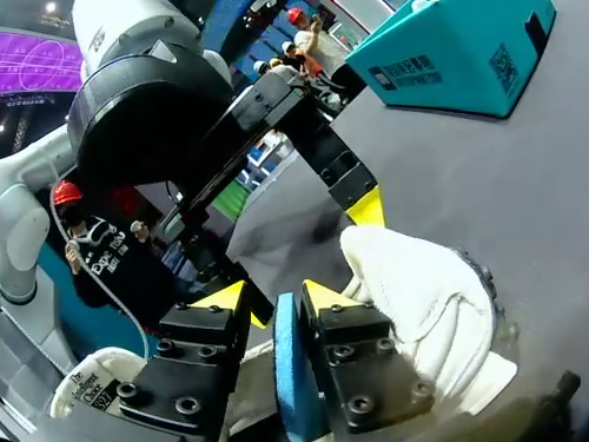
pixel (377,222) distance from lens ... 0.11 metres
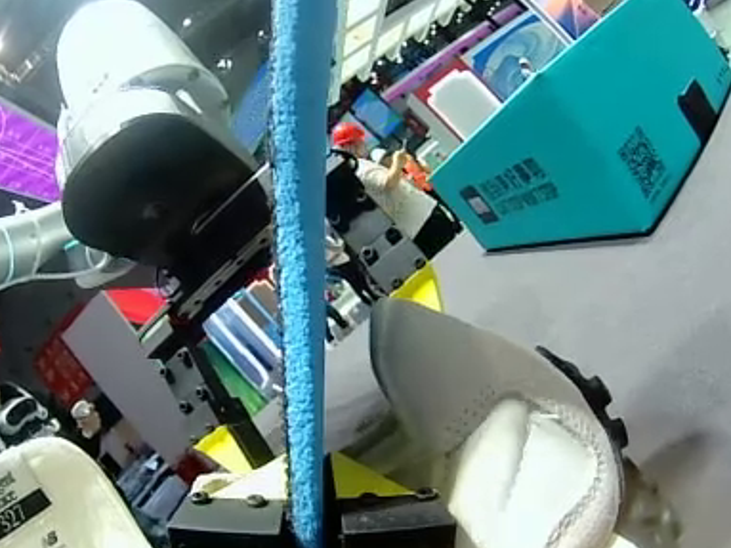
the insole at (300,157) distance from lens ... 0.06 metres
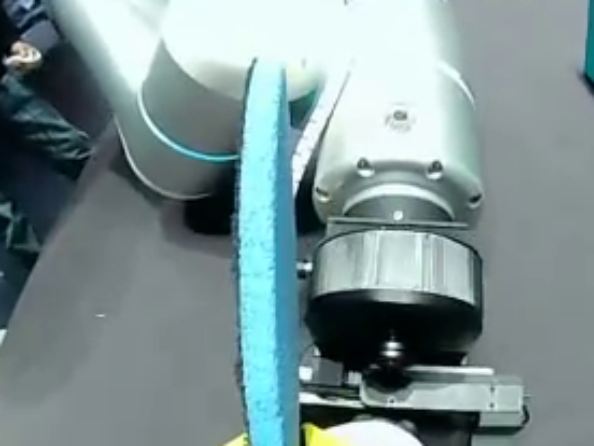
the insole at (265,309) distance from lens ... 0.08 metres
